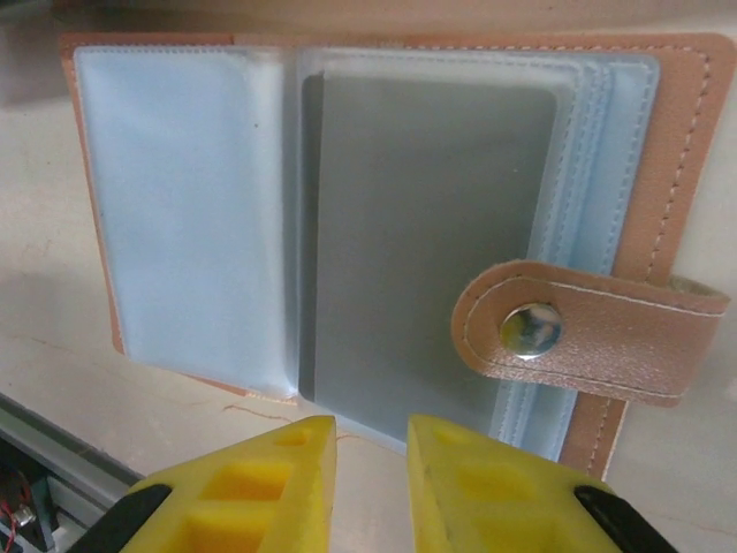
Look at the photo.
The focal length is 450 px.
Depth of the point at 302,104 from the viewer?
(A) 10.2cm (B) 5.1cm

A

Which is the far one, the point at 509,467 or the point at 354,278?
(A) the point at 509,467 (B) the point at 354,278

B

If I'm looking through this camera, how far away is the point at 355,453?
(A) 7.8cm (B) 47.8cm (C) 26.1cm (D) 14.3cm

D

Depth reading at the point at 514,126?
(A) 8.3cm (B) 4.4cm (C) 1.2cm (D) 2.3cm

A

what depth is the point at 568,57 at
(A) 8.0cm (B) 1.1cm (C) 2.2cm (D) 4.2cm

A

What distance separates the point at 719,302 from the camera?
(A) 3.6cm (B) 14.8cm (C) 7.3cm (D) 30.1cm

C

